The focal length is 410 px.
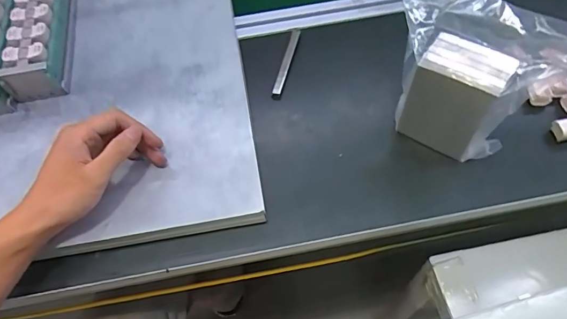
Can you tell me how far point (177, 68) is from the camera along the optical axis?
0.492 m

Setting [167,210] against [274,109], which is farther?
[274,109]

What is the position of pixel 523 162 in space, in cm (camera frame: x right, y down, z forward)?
(26.5, 0.4, 45.1)

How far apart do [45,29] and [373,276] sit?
2.816 ft

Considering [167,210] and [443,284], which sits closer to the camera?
[167,210]

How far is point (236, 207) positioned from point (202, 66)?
0.194m

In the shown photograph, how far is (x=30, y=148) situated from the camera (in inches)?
17.30

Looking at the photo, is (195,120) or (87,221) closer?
(87,221)

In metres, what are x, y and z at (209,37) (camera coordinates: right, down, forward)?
(-0.092, -0.151, 0.513)

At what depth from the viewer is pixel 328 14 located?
0.575 metres

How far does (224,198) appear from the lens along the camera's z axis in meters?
0.402

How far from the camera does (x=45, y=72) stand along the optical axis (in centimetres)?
45.2

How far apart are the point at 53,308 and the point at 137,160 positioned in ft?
0.666

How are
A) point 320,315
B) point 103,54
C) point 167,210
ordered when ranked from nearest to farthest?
1. point 167,210
2. point 103,54
3. point 320,315

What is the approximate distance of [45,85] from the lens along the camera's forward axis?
0.464 meters

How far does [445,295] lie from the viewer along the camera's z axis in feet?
1.558

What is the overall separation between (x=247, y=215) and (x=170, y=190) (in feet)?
0.274

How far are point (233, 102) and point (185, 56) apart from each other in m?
0.101

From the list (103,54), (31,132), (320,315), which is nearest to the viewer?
(31,132)

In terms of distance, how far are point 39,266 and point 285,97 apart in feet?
1.056

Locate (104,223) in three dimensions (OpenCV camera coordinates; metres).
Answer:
(-0.174, 0.062, 0.396)

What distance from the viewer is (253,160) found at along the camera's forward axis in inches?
16.56

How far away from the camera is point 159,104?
1.569 feet
